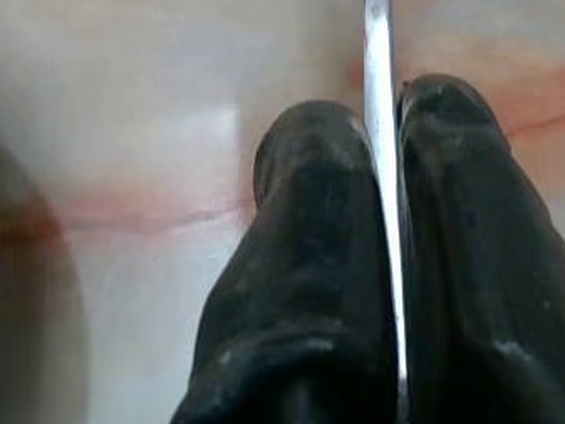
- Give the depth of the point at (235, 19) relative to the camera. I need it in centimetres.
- about 14.3cm
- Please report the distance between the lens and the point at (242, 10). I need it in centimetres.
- about 14.5cm
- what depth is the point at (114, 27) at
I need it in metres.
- about 0.142m
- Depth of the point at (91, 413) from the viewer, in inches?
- about 4.0in
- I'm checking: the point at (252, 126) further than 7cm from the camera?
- yes
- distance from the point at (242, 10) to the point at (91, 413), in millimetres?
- about 86mm
